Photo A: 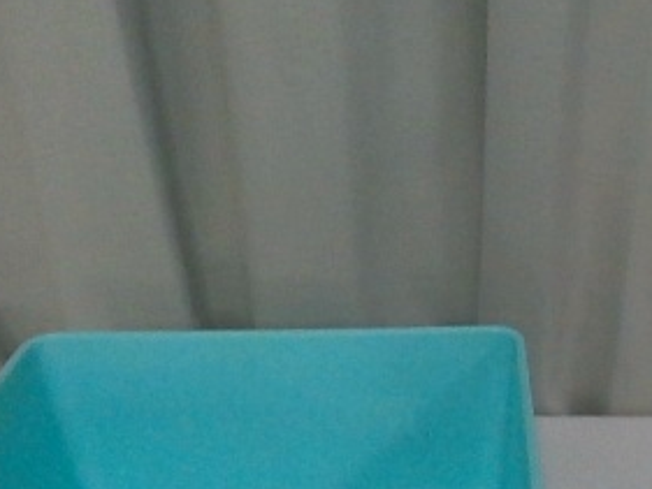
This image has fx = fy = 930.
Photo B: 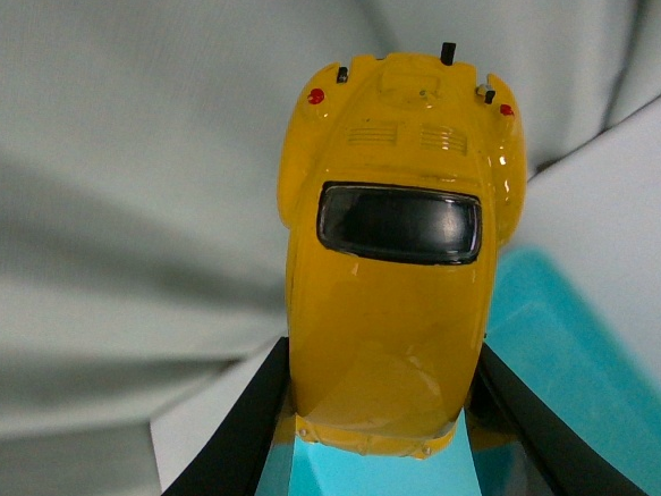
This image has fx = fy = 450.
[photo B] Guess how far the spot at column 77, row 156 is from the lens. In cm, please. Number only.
15
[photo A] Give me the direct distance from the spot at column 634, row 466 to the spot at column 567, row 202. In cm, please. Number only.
16
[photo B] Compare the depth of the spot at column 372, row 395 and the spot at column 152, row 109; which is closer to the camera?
spot at column 372, row 395
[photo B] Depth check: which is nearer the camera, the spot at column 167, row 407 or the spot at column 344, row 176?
spot at column 344, row 176
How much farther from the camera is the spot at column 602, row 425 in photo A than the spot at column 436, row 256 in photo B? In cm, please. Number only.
46
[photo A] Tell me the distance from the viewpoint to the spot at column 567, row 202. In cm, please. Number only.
48
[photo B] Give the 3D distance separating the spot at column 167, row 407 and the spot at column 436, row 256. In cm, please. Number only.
44
